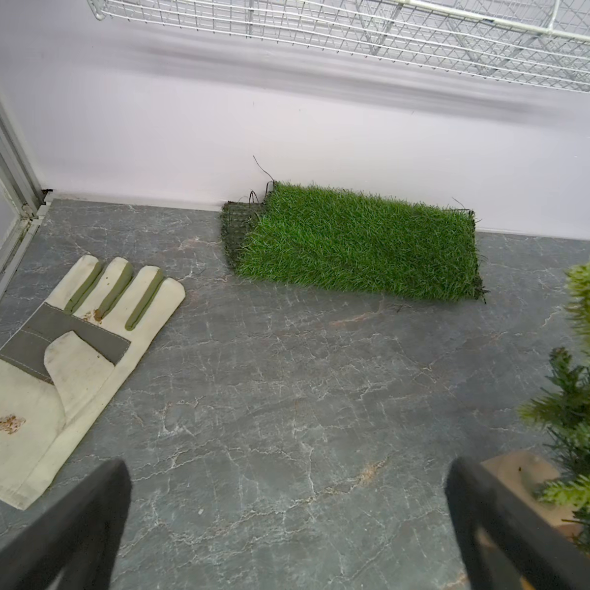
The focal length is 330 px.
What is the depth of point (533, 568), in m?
0.064
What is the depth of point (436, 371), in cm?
42.3
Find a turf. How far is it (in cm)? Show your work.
Position in the image: (331, 238)
Opposite edges: (222, 224), (477, 259)
Size in pixels = √((477 − 222)² + (259 − 224)²) = 257 px
Physical size ≈ 37.9 cm
Distance = focal length × physical size ÷ size in pixels = 330 × 37.9 ÷ 257 = 48.7 cm
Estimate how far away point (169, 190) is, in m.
0.534
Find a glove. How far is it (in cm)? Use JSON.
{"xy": [6, 433], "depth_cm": 31.1}
